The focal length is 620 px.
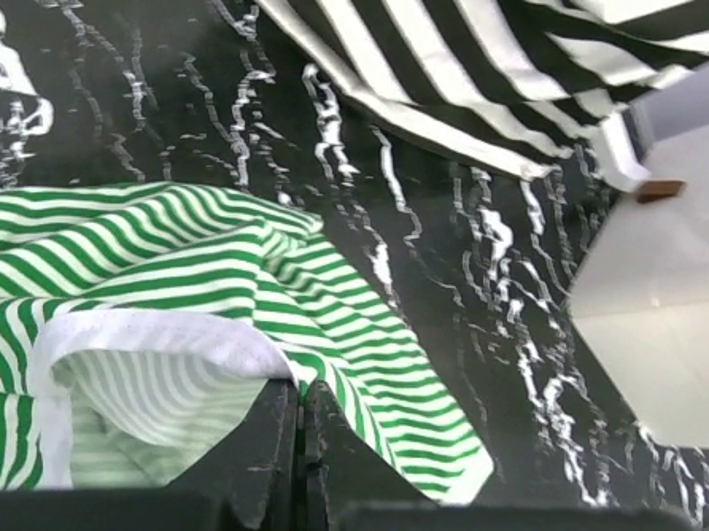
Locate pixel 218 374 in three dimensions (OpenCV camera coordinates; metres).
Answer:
(-0.033, 0.026, 0.146)

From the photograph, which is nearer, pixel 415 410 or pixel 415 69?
pixel 415 410

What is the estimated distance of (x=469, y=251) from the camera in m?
0.484

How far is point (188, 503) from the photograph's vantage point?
0.130 feet

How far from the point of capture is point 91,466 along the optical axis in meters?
0.152

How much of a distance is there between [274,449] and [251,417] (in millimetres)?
17

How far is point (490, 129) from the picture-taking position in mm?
496

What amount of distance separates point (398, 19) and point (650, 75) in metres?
0.157

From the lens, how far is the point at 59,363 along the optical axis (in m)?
0.147

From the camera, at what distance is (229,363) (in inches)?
5.69

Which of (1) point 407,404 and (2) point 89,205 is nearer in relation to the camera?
(2) point 89,205

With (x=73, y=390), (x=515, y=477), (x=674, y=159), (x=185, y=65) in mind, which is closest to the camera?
(x=73, y=390)

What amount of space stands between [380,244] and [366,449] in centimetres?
33.9

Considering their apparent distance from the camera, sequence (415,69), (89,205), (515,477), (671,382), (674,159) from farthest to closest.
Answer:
(674,159), (671,382), (515,477), (415,69), (89,205)

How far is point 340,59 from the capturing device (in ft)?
1.389

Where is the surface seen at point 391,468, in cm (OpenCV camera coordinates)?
(0.5, 2.9, 8.7)

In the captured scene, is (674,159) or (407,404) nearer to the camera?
(407,404)

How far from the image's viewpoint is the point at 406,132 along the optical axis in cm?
46.2

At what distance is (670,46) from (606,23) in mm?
44

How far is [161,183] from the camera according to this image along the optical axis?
328mm

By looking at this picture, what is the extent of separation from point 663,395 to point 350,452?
0.524 m

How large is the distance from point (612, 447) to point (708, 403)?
0.278 feet

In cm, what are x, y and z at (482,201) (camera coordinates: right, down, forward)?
(10.1, -5.0, 50.3)
